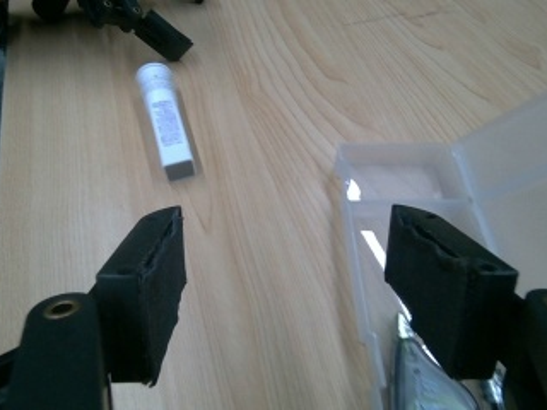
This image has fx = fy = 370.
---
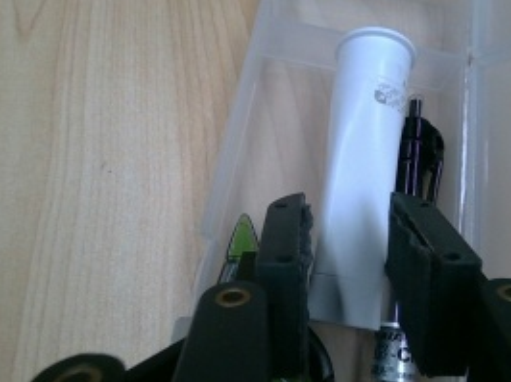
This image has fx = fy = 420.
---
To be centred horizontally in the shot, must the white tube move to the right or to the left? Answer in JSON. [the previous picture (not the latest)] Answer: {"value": "right"}
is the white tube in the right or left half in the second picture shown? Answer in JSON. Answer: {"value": "right"}
